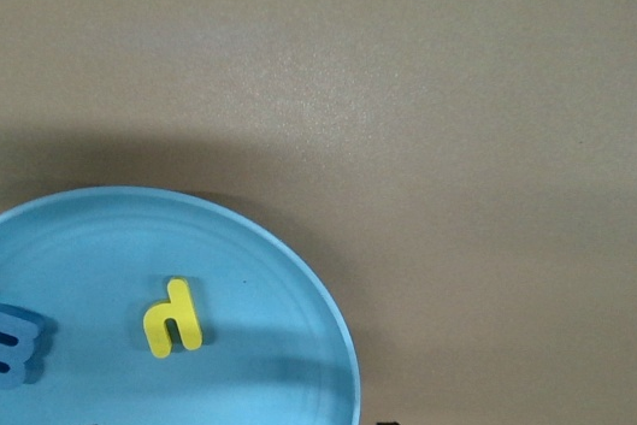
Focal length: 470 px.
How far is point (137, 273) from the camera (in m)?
0.205
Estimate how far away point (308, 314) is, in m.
0.211
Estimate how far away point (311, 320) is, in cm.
21.2
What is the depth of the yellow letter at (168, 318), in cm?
20.4
